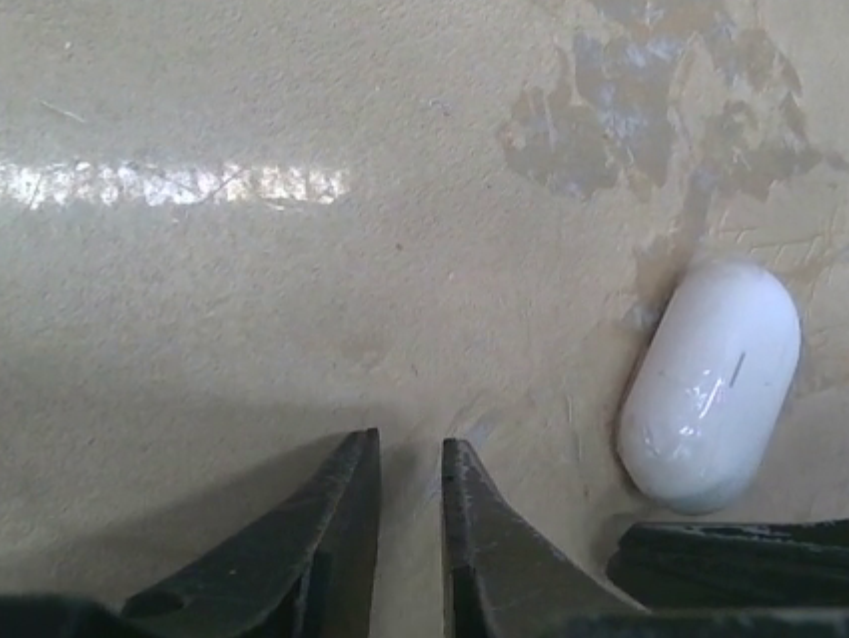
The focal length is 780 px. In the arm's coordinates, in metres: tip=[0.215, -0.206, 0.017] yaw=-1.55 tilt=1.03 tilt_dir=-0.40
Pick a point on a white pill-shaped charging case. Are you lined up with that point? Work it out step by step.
White pill-shaped charging case: pixel (720, 363)
Going straight down, the gripper lands at: (383, 452)
Gap right in the picture: about 0.077 m
Gap up in the picture: about 0.018 m
Picture right, in the arm's axes = (cos(yaw), sin(yaw)) = (cos(-1.55), sin(-1.55)) = (0.021, -1.000)
Picture up, in the arm's axes = (-sin(yaw), cos(yaw)) = (1.000, 0.021)
Move = gap right * picture right + gap up * picture up = 0.077 * (0.021, -1.000) + 0.018 * (1.000, 0.021) = (0.020, -0.077) m
Goal = tip + move = (0.215, -0.206) + (0.020, -0.077) = (0.235, -0.283) m
Distance to move = sqrt(0.020^2 + (-0.077)^2) = 0.080 m
Lined up (within 0.02 m)? 0.080 >= 0.02, so no
